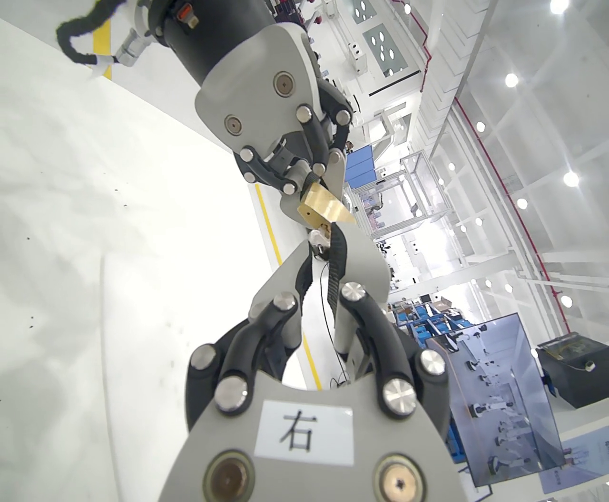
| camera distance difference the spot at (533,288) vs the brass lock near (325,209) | 416 centimeters. |
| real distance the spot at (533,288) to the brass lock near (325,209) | 622 centimeters. |
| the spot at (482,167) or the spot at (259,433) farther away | The spot at (482,167). |
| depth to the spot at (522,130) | 377 centimeters. |
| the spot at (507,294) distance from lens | 518 centimeters. |
